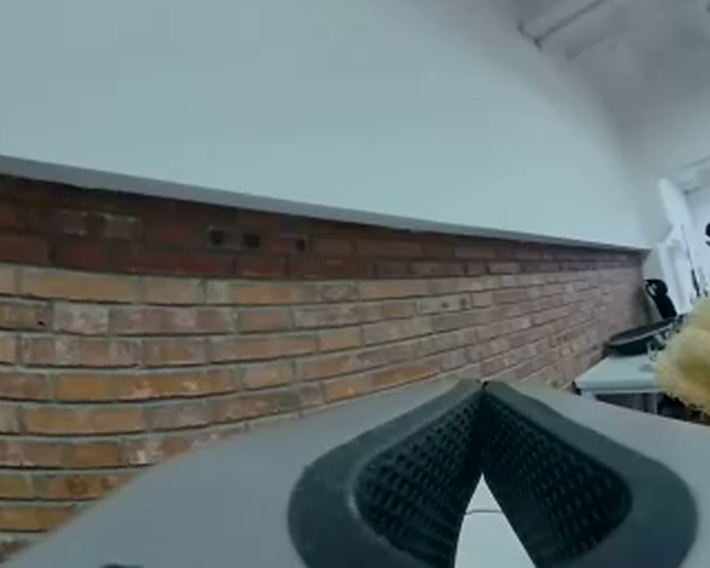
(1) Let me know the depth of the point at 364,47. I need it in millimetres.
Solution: 833 millimetres.
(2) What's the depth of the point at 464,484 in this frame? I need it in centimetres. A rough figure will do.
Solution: I'd say 10 centimetres.
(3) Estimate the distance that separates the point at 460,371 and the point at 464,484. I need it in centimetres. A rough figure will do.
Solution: Approximately 100 centimetres.
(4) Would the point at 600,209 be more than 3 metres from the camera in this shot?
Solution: No
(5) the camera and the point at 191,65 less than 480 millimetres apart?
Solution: No
